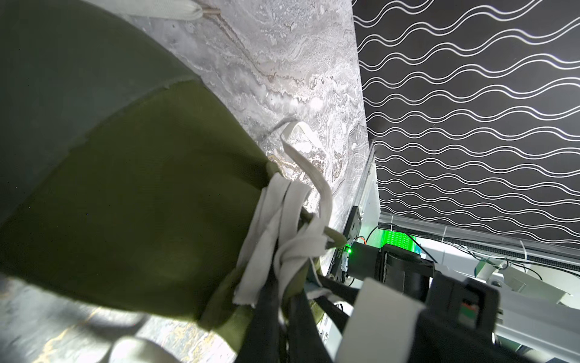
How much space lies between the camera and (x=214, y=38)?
142mm

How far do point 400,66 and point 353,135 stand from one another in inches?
6.64

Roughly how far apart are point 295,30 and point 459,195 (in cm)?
57.4

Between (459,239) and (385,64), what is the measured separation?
526 millimetres

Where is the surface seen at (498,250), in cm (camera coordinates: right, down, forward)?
(57.9, 19.9, 55.1)

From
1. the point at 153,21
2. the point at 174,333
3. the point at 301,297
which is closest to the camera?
the point at 301,297

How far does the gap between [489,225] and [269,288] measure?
2.354ft

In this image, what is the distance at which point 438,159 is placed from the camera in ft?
1.624

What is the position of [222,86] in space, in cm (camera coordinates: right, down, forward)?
(-4.7, -5.9, 15.0)

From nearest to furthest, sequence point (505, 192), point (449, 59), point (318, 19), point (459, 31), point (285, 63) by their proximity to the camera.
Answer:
point (285, 63) < point (318, 19) < point (459, 31) < point (449, 59) < point (505, 192)

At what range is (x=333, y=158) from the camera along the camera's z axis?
327 millimetres

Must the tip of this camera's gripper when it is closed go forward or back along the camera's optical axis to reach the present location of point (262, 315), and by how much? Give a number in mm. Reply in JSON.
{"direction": "back", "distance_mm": 25}

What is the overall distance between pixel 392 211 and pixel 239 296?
716 millimetres

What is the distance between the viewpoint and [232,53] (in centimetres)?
15.5

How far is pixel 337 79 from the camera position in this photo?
1.048 ft

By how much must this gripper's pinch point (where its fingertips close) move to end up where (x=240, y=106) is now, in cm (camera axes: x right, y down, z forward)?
(-3.7, -10.1, 6.9)

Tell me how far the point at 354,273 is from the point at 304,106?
318 millimetres

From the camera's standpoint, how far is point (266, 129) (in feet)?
0.630

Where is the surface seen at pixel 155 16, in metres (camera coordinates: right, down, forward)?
(-0.071, -0.080, 0.111)

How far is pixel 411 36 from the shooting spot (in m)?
0.378

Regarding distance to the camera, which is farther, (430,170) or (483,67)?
(430,170)

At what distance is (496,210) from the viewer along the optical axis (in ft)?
1.649

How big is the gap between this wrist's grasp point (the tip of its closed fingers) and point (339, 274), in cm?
32.1

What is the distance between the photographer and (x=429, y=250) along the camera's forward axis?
2.071 ft

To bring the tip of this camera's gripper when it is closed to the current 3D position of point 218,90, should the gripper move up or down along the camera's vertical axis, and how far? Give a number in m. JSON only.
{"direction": "up", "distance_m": 0.106}

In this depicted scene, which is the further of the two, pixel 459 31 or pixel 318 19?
pixel 459 31

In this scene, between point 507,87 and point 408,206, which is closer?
point 507,87
